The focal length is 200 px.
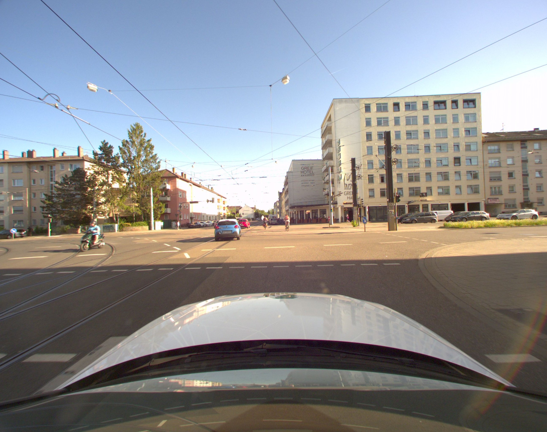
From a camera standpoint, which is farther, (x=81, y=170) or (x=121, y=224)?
(x=81, y=170)

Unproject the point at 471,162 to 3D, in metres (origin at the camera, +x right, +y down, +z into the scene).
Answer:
(38.51, -10.15, 40.50)

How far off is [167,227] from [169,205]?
22.5 ft

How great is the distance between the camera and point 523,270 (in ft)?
16.0

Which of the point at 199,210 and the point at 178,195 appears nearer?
the point at 178,195

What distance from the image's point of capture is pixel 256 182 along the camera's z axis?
22.5 m

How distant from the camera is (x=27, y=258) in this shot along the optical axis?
9012 mm

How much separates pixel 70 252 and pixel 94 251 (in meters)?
1.17

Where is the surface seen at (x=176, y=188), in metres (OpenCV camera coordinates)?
(-23.81, -6.15, 48.18)

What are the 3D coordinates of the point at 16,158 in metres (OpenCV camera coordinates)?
(-59.31, -12.62, 46.59)

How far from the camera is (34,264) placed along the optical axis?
7594mm

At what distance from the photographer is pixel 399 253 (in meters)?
7.75

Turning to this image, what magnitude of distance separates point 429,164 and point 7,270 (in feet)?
174

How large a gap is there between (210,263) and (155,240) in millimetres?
10972

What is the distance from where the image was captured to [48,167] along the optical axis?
138ft

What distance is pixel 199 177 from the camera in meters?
19.6

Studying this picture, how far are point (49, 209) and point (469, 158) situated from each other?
3131 inches

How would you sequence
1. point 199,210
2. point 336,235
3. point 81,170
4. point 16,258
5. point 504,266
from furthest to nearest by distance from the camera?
point 199,210 > point 81,170 > point 336,235 > point 16,258 > point 504,266

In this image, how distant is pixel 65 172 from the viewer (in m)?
41.6

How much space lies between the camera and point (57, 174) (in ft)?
137

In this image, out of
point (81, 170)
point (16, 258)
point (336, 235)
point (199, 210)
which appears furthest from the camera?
point (199, 210)

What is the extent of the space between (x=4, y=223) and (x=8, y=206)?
350 centimetres

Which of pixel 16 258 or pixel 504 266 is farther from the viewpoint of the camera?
pixel 16 258
